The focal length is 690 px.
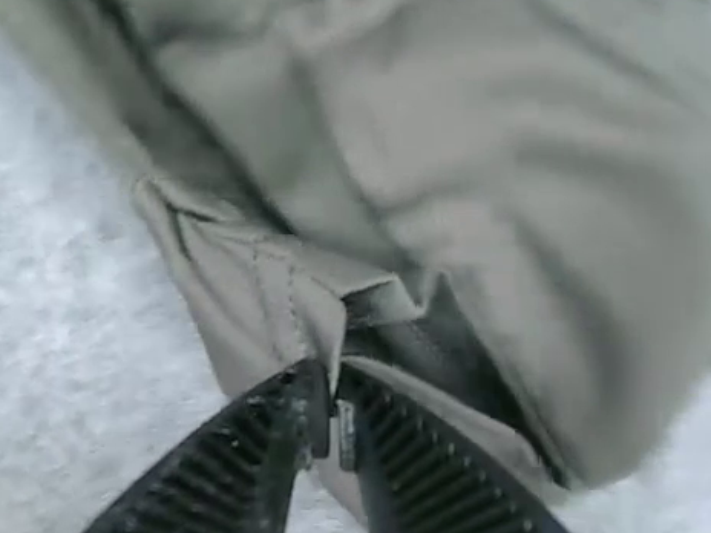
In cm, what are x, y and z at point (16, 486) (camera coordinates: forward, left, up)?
(20.5, 9.8, -6.4)

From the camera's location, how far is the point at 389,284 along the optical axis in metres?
0.154

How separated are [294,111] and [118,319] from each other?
0.076 meters

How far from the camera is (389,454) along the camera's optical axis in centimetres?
10.8

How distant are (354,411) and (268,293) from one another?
3.9cm

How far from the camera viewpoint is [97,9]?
0.464 feet

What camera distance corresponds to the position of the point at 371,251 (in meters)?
0.159

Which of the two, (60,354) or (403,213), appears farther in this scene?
(60,354)

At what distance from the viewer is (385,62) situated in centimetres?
14.5

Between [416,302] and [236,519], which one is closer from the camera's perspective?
[236,519]

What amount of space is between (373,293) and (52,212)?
0.079 m

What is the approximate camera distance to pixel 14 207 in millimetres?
168

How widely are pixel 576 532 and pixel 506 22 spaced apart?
0.180 m

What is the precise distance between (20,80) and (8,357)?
73mm

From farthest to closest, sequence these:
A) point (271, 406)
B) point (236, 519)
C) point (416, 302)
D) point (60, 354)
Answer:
point (60, 354) → point (416, 302) → point (271, 406) → point (236, 519)

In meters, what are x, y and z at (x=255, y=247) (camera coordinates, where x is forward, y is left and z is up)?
(0.148, 0.021, 0.004)

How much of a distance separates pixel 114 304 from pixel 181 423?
42 millimetres

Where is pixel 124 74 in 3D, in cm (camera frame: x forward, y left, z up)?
(14.5, 4.7, 3.9)

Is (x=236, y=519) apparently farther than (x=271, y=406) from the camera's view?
No

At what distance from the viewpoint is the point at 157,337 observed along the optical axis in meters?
0.187

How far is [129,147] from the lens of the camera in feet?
0.480

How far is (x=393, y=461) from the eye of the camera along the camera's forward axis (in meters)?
0.107

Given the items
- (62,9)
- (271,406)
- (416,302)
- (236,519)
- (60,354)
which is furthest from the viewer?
(60,354)
